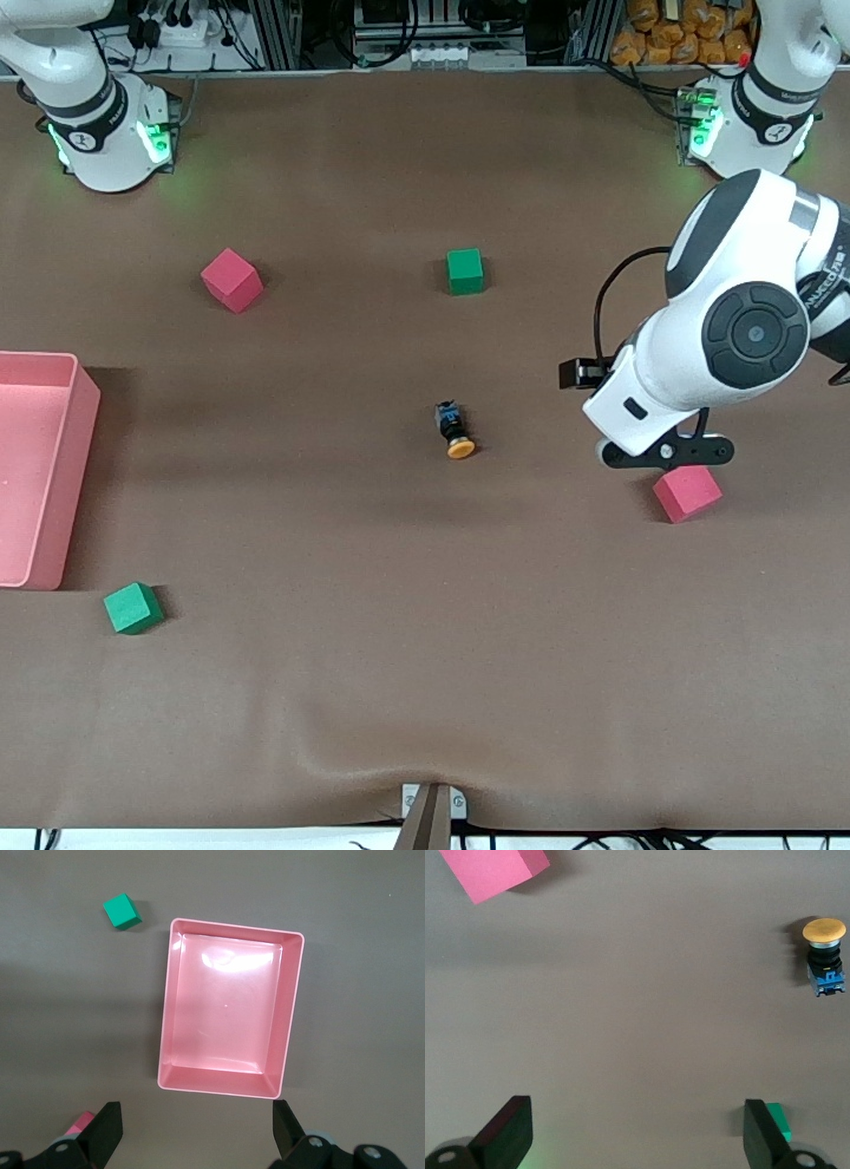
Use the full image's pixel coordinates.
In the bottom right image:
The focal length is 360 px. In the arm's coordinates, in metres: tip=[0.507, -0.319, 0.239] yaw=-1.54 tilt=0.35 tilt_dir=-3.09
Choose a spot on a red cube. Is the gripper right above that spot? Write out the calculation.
Red cube: pixel (491, 852)
Where the gripper would land: (648, 941)
Gap right in the picture: about -0.121 m
Gap up in the picture: about 0.100 m
Picture right, in the arm's axes = (cos(yaw), sin(yaw)) = (cos(-1.54), sin(-1.54)) = (0.031, -1.000)
Picture up, in the arm's axes = (-sin(yaw), cos(yaw)) = (1.000, 0.031)
Move = gap right * picture right + gap up * picture up = -0.121 * (0.031, -1.000) + 0.100 * (1.000, 0.031) = (0.096, 0.124) m
Target = tip + move = (0.507, -0.319) + (0.096, 0.124) = (0.603, -0.195) m
Length of the move = sqrt(0.096^2 + 0.124^2) = 0.157 m
Lined up (within 0.02 m)? 0.157 >= 0.02, so no
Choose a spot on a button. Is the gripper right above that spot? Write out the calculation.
Button: pixel (825, 955)
Where the gripper would land: (648, 941)
Gap right in the picture: about 0.176 m
Gap up in the picture: about -0.005 m
Picture right, in the arm's axes = (cos(yaw), sin(yaw)) = (cos(-1.54), sin(-1.54)) = (0.031, -1.000)
Picture up, in the arm's axes = (-sin(yaw), cos(yaw)) = (1.000, 0.031)
Move = gap right * picture right + gap up * picture up = 0.176 * (0.031, -1.000) + (-0.005) * (1.000, 0.031) = (0.000, -0.176) m
Target = tip + move = (0.507, -0.319) + (0.000, -0.176) = (0.507, -0.495) m
Length of the move = sqrt(0.000^2 + (-0.176)^2) = 0.176 m
Lined up (within 0.02 m)? 0.176 >= 0.02, so no
